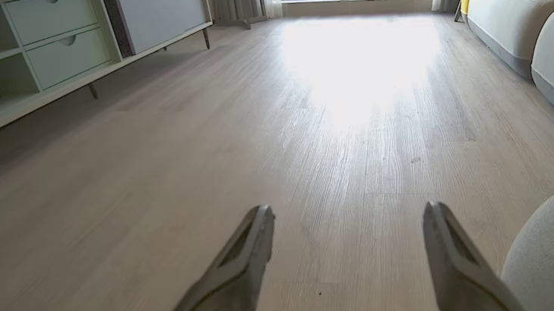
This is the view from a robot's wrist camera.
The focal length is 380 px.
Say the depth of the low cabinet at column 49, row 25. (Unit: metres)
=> 1.45
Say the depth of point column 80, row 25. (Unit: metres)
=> 1.58
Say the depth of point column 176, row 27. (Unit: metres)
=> 2.16
